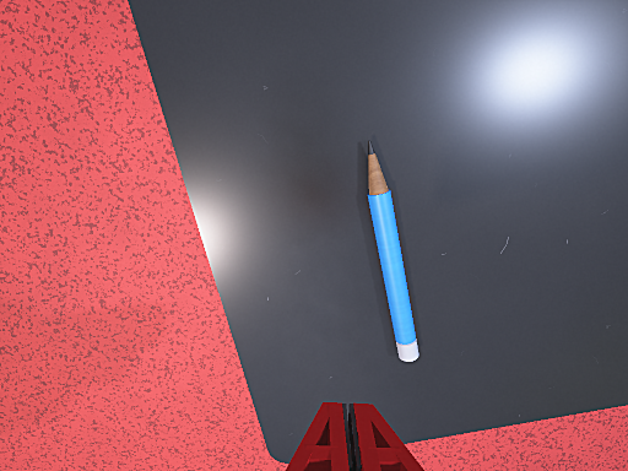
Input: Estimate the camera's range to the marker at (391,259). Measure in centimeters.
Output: Maybe 19.1 cm.
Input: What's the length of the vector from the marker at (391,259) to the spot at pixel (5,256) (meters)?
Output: Approximately 0.208 m.
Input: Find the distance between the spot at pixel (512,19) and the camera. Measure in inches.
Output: That's 6.7 in.
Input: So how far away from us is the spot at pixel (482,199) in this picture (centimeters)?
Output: Estimated at 19.5 cm.
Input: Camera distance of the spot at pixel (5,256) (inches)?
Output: I'd estimate 7.8 in.
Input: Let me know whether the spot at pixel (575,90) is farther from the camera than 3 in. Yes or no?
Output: Yes.
